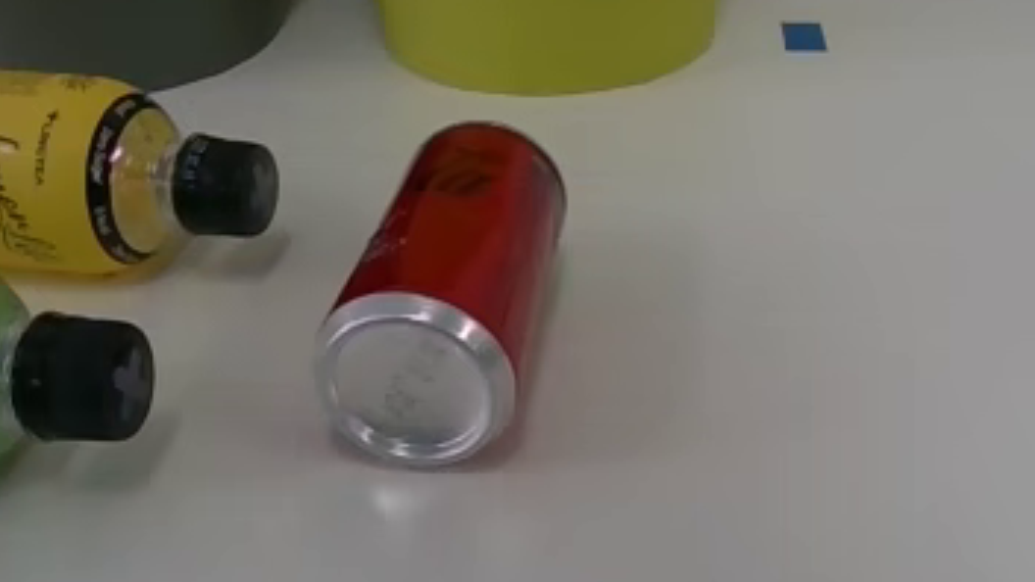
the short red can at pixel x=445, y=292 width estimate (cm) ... 5.0
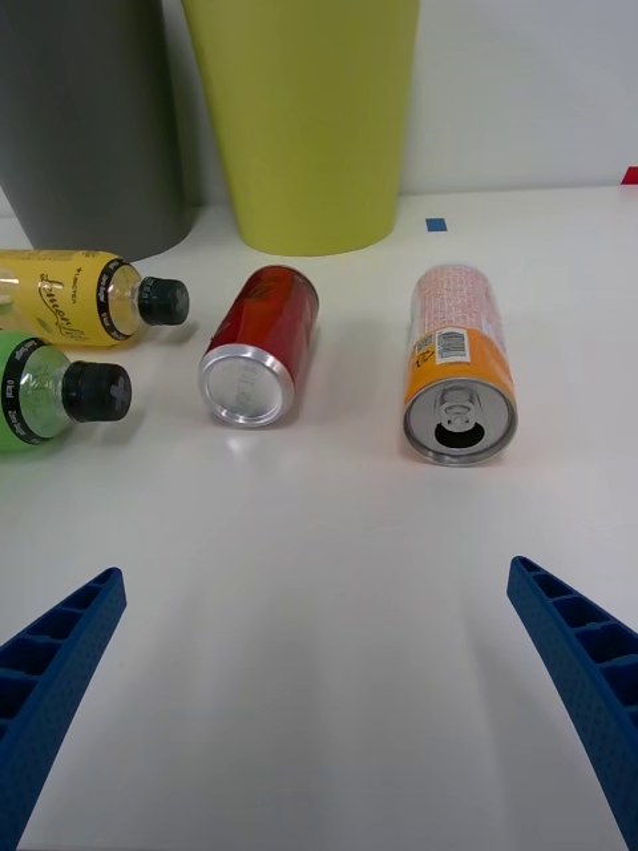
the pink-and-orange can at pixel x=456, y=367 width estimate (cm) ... 4.7
